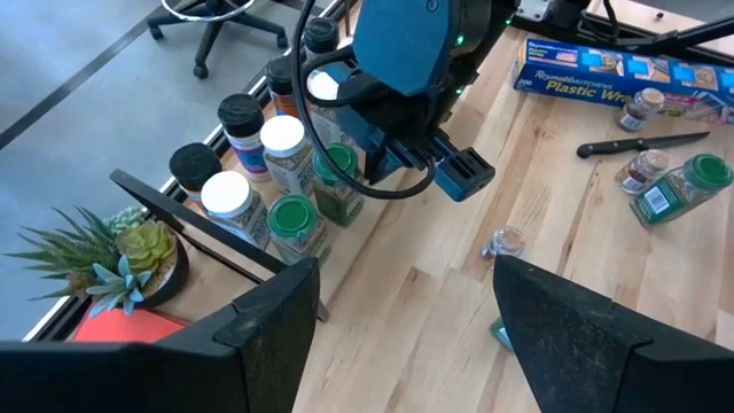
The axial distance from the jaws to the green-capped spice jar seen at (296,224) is 0.210 meters.
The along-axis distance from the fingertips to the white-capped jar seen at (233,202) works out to 0.225 meters.
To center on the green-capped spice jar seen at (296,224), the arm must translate left.
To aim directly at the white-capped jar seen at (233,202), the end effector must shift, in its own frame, down.
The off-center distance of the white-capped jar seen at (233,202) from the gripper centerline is 0.136 meters to the left.
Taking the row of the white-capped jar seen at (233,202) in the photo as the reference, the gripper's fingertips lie below it.
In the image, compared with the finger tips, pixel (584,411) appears lower.
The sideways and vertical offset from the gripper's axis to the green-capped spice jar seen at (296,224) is 0.076 meters to the left and 0.070 meters down.
